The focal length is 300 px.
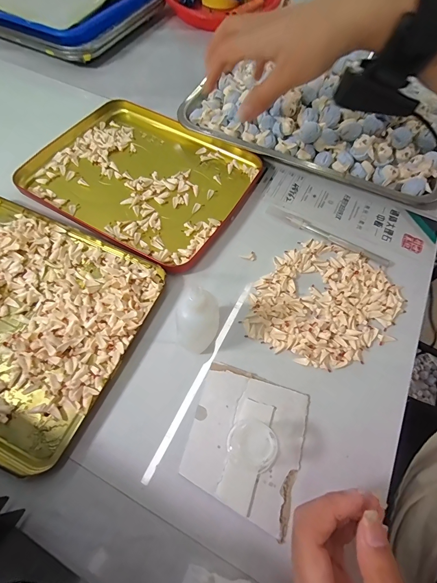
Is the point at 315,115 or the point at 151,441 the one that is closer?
the point at 151,441

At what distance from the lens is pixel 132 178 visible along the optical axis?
1.213 feet

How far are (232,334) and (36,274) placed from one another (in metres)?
0.205

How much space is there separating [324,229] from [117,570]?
1.166 ft

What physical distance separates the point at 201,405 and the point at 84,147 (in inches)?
13.92

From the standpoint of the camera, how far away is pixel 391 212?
1.188 feet

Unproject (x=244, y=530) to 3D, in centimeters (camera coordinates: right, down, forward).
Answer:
(1.9, 17.2, 21.3)

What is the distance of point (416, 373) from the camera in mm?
953

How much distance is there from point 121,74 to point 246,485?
0.585m

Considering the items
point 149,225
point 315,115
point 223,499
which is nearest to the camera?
point 223,499

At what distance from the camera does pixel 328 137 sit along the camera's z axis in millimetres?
368

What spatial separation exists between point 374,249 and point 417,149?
16.2 centimetres

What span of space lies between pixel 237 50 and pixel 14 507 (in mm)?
406

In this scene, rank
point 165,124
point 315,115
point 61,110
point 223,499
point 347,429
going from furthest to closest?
1. point 61,110
2. point 165,124
3. point 315,115
4. point 347,429
5. point 223,499

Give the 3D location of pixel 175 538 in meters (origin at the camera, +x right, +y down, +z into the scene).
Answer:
(-0.031, 0.176, 0.211)

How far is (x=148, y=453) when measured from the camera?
0.235 m

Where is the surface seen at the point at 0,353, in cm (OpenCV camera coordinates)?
(-19.4, 5.6, 26.5)

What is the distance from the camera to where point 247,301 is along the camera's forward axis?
0.299m

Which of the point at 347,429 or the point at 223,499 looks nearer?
the point at 223,499

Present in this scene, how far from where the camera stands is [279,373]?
27.1 cm

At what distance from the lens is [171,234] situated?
0.332 m

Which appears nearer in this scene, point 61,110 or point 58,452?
point 58,452

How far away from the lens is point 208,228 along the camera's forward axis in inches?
13.04
